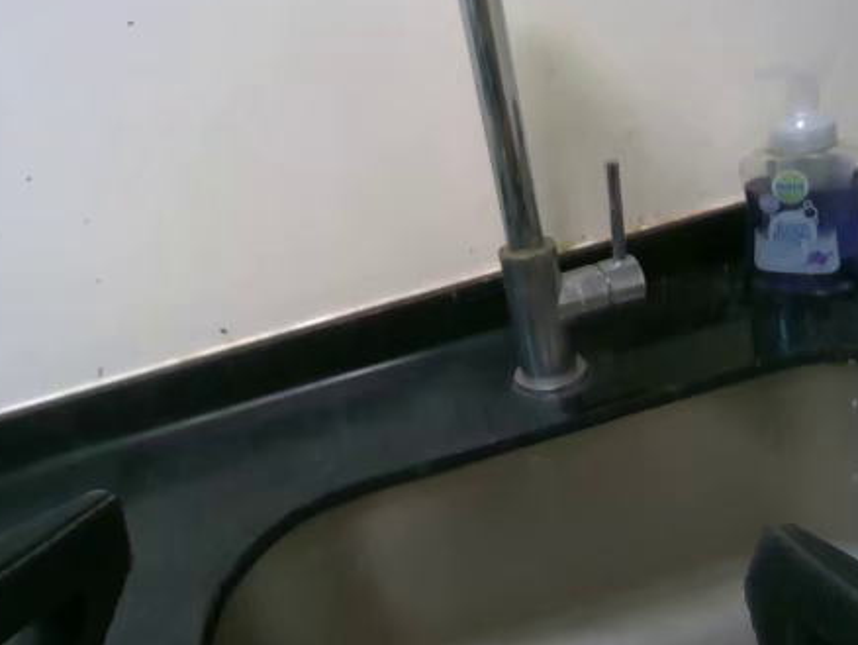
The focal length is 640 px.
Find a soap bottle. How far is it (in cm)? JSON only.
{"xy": [804, 175], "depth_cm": 47.0}
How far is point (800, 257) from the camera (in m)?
0.49
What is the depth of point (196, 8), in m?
0.43
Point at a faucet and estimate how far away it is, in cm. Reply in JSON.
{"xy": [551, 298], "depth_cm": 42.2}
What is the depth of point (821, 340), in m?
0.43
